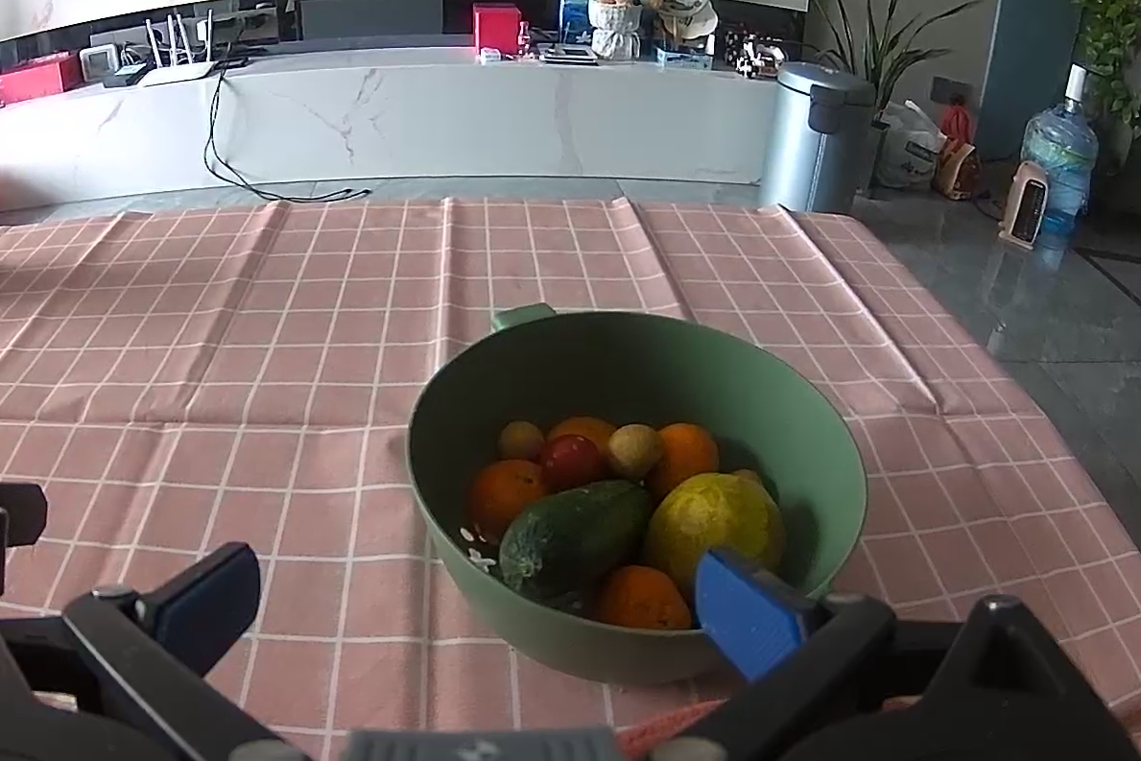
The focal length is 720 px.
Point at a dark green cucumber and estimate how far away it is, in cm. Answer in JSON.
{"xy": [573, 532], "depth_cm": 24.4}
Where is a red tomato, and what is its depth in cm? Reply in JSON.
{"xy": [573, 460], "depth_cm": 31.9}
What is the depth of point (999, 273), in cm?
151.0
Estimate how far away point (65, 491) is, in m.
0.359
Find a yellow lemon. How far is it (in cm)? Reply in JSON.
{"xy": [712, 517], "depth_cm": 27.8}
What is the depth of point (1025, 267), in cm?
155.6
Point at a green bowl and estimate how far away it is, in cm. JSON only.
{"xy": [827, 445], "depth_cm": 29.9}
